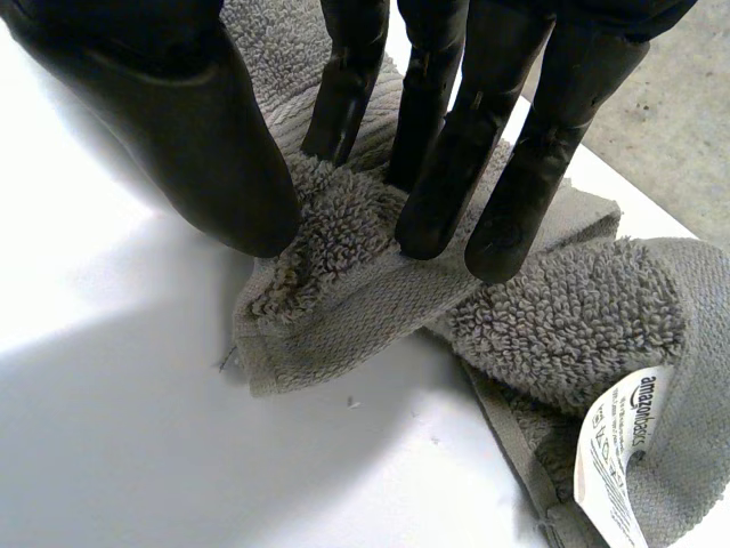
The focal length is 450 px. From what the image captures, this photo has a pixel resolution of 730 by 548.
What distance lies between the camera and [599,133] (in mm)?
594

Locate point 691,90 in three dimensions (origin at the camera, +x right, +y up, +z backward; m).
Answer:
(0.391, 0.212, -0.526)

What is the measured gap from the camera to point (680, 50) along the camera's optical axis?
52.4cm

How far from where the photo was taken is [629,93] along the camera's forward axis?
56.3 cm

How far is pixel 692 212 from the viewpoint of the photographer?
0.553m

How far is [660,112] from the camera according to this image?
1.799ft

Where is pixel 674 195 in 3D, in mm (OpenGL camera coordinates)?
(395, 94, -560)

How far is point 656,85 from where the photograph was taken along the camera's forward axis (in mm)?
545

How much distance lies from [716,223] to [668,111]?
14.8 centimetres

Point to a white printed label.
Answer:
[623,445]

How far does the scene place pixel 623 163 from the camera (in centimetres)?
58.6

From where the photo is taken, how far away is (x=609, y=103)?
1.898 ft
